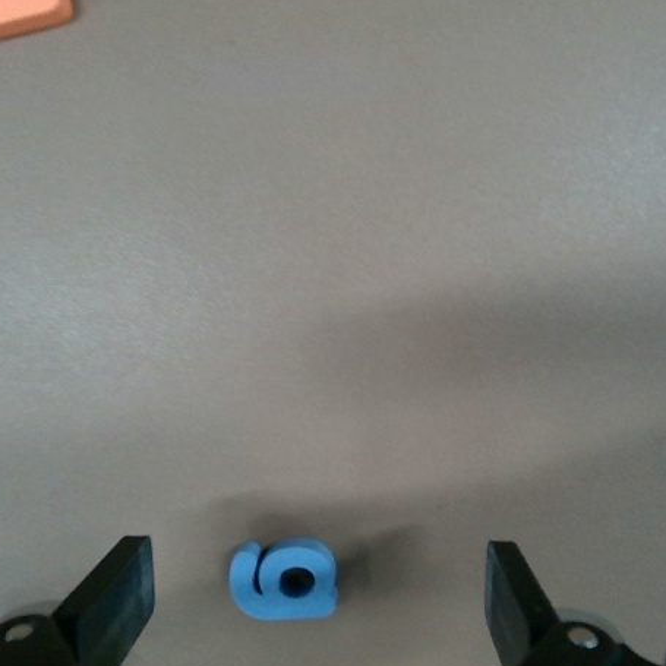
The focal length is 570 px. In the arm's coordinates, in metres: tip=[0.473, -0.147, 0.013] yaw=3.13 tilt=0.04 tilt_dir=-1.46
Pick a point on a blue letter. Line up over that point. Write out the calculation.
Blue letter: pixel (283, 581)
Spot straight below the gripper: (323, 549)
Offset right in the picture ≈ -0.014 m
Offset up in the picture ≈ -0.011 m
Picture right, in the arm's axes = (cos(yaw), sin(yaw)) = (cos(3.13), sin(3.13)) = (-1.000, 0.012)
Picture up, in the arm's axes = (-sin(yaw), cos(yaw)) = (-0.012, -1.000)
Move = offset right × picture right + offset up × picture up = -0.014 × (-1.000, 0.012) + (-0.011) × (-0.012, -1.000) = (0.014, 0.011) m
New position = tip + move = (0.473, -0.147) + (0.014, 0.011) = (0.487, -0.136) m
Length of the move = √(0.014² + 0.011²) = 0.018 m
Lined up before moving (within 0.02 m)? 0.018 < 0.02, so yes
